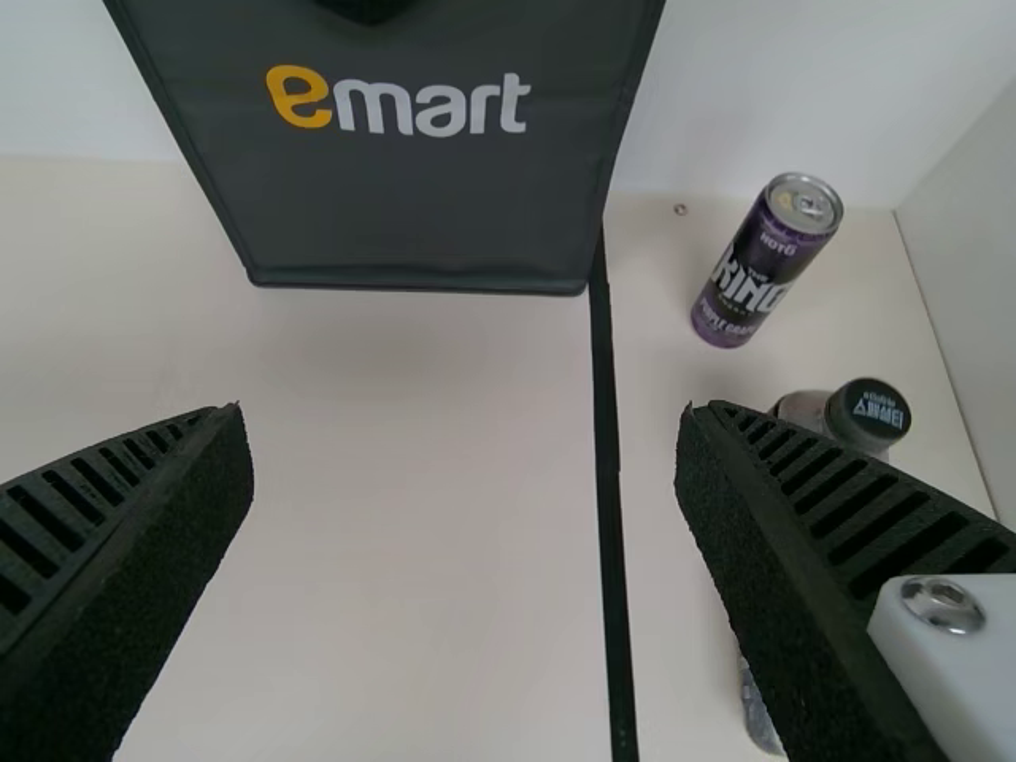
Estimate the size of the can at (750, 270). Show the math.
Real span ≈ 15.4 cm
Opposite edges: (700, 334), (822, 182)
Span in pixels = √((822 − 700)² + (334 − 182)²) = 195 px
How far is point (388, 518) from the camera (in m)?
0.453
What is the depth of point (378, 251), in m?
0.500
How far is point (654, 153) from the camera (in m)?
0.580
